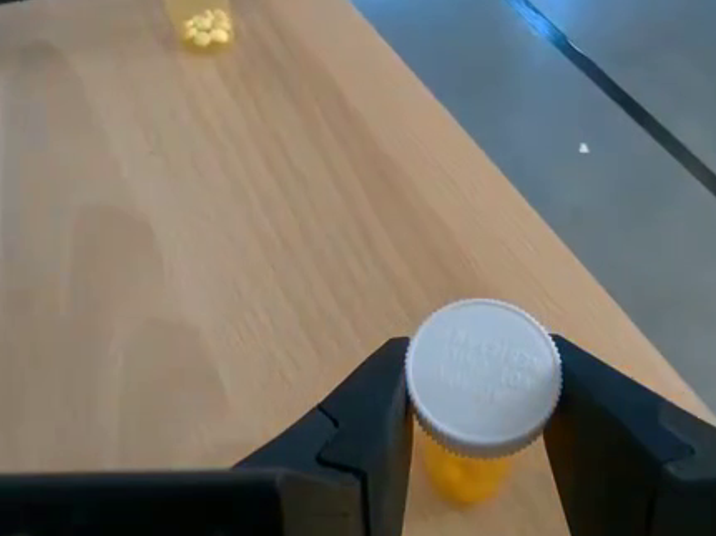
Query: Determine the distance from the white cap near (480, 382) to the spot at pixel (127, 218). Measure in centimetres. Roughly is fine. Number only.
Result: 14
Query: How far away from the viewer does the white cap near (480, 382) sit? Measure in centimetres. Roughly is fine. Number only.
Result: 9
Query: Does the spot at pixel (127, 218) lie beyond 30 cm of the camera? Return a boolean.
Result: false
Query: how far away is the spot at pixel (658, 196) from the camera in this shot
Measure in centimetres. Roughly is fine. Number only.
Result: 148
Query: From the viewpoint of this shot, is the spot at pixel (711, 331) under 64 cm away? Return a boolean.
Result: false
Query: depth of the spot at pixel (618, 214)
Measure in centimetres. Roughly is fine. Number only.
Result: 144
